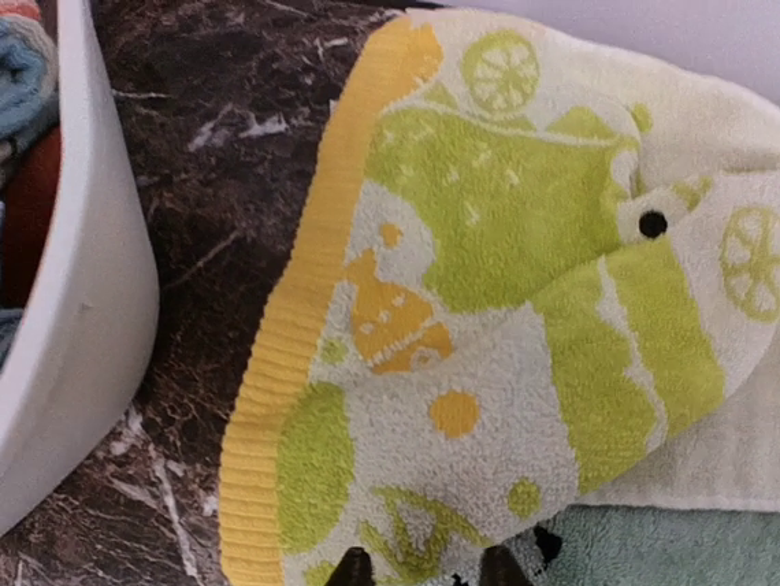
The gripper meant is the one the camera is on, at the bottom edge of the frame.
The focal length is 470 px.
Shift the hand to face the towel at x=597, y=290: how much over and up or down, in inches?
right: 1.9; up: 1.7

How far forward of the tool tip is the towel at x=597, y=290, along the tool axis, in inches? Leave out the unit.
2.3

